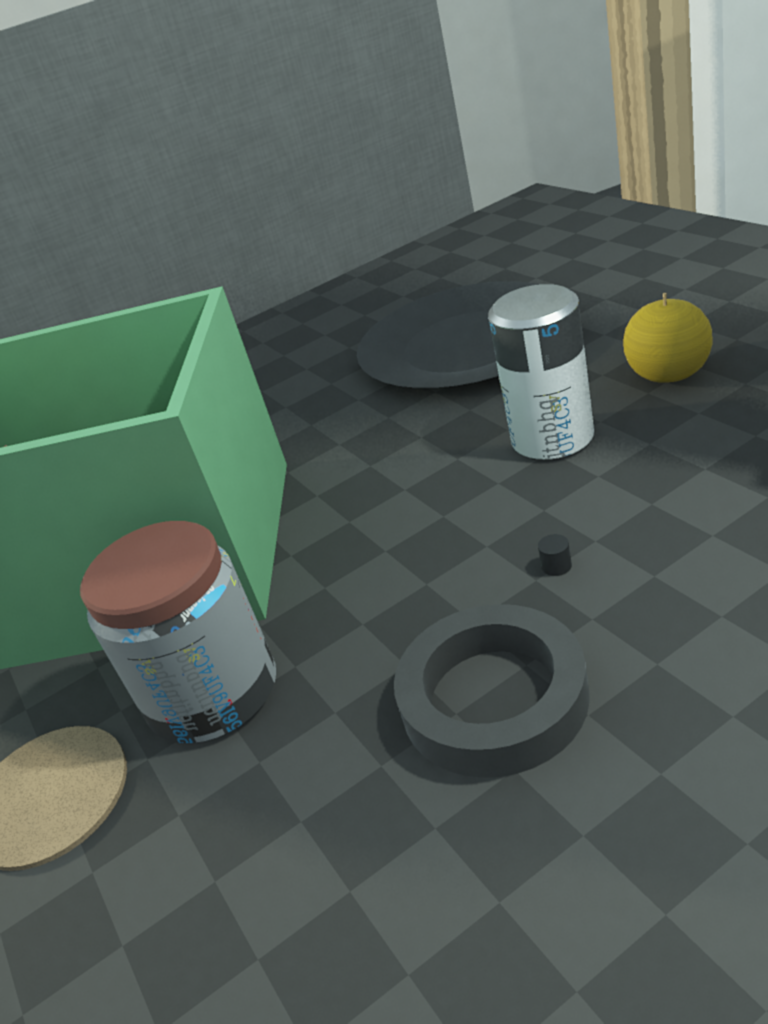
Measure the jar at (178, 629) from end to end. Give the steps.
Actual size ≈ 13.5 cm
Edge pixels: (130, 533), (229, 731)
Size in the image = √((229 − 130)² + (731 − 533)²) = 221 px
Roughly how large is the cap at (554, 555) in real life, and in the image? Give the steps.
Actual size ≈ 2.8 cm
Edge pixels: (551, 534), (558, 575)
Size in the image = √((558 − 551)² + (575 − 534)²) = 42 px
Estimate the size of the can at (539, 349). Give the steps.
Actual size ≈ 13.4 cm
Edge pixels: (529, 286), (558, 459)
Size in the image = √((558 − 529)² + (459 − 286)²) = 175 px
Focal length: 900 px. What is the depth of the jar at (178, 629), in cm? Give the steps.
Depth = focal length × actual size / size in the image = 900 × 13.5 / 221 = 55.0 cm
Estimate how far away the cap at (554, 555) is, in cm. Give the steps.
Depth = focal length × actual size / size in the image = 900 × 2.8 / 42 = 60.0 cm
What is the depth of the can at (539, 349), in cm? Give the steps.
Depth = focal length × actual size / size in the image = 900 × 13.4 / 175 = 68.9 cm
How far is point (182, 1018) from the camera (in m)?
0.422
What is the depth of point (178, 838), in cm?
50.5
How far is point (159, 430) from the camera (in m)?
0.546
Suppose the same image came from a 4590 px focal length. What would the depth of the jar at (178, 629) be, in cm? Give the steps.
Depth = focal length × actual size / size in the image = 4590 × 13.5 / 221 = 280.4 cm
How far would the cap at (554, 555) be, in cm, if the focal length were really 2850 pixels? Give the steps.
Depth = focal length × actual size / size in the image = 2850 × 2.8 / 42 = 190.0 cm
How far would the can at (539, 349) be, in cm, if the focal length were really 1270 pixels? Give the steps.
Depth = focal length × actual size / size in the image = 1270 × 13.4 / 175 = 97.2 cm
